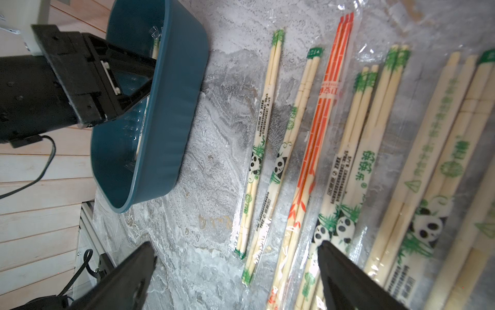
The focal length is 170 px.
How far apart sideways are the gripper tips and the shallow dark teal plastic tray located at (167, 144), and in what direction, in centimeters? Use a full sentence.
The side offset from the fingertips to the shallow dark teal plastic tray located at (167, 144) works out to 8.1 centimeters to the left.

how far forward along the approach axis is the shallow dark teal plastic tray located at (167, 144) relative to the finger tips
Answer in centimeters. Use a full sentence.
Along the tool axis, the shallow dark teal plastic tray located at (167, 144) sits beyond the tool tip by 11.6 centimeters.

